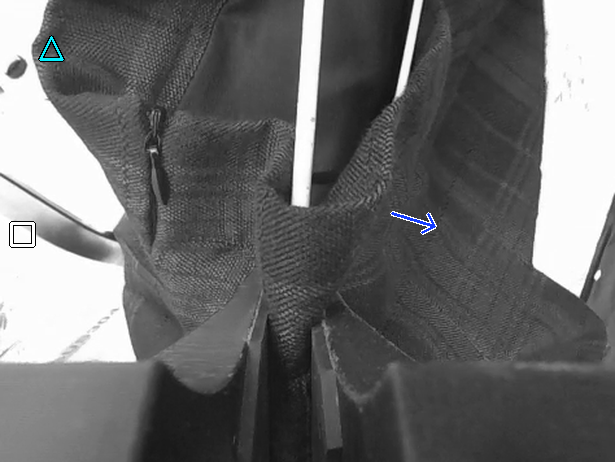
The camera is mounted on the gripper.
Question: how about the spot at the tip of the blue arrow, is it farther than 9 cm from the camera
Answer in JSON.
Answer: {"estimate": true}

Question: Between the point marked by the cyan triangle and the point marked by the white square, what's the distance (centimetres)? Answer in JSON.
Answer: {"estimate_cm": 37.8}

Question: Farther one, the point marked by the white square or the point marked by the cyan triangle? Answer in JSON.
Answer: {"estimate": "point marked by the white square"}

